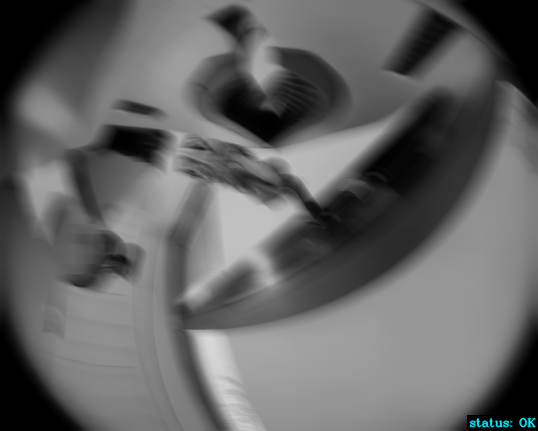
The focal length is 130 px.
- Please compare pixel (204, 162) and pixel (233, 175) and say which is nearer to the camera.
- pixel (204, 162)
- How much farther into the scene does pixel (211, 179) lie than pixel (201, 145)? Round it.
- around 5 centimeters
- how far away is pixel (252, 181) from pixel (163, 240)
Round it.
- around 143 centimeters
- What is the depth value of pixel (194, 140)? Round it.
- around 19 centimeters
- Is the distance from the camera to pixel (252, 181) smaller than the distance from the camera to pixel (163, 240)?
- yes
